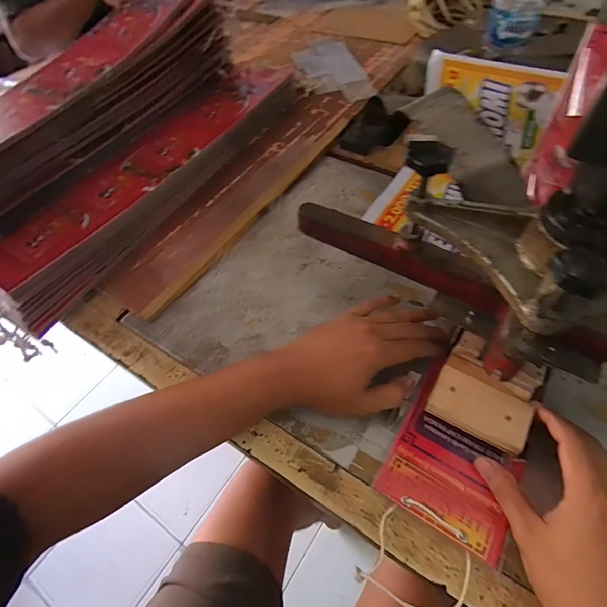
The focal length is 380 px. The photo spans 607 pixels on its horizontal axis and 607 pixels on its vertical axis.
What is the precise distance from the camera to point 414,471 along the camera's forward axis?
33.3 centimetres

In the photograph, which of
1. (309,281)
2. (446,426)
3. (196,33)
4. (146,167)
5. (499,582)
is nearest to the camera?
(499,582)

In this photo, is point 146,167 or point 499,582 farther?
point 146,167

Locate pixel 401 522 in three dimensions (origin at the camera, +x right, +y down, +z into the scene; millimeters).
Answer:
(82, 184, 321)

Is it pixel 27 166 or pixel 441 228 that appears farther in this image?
pixel 27 166

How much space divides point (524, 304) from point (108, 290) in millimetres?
447

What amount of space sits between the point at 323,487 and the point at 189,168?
17.66 inches

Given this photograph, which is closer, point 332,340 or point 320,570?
point 332,340

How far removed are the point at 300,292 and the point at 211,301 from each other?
0.108 metres

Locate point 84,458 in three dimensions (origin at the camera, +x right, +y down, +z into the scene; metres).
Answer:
(-0.187, 0.133, 0.326)

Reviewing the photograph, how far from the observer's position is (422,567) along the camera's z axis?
0.994 ft

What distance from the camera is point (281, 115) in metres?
0.671

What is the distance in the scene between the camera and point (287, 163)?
59.8cm

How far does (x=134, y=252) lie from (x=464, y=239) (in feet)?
1.291

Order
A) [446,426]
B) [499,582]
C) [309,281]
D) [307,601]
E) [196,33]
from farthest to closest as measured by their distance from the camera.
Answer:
[307,601]
[196,33]
[309,281]
[446,426]
[499,582]

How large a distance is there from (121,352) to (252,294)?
162mm

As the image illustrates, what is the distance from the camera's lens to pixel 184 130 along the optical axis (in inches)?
23.75

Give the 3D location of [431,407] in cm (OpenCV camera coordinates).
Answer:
(11.3, 9.2, 33.7)

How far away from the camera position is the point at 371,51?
0.807m

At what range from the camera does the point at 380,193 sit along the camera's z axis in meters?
0.562

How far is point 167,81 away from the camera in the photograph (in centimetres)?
59.7

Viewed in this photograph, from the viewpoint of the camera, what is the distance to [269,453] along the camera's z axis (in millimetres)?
358

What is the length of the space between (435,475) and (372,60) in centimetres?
79.1
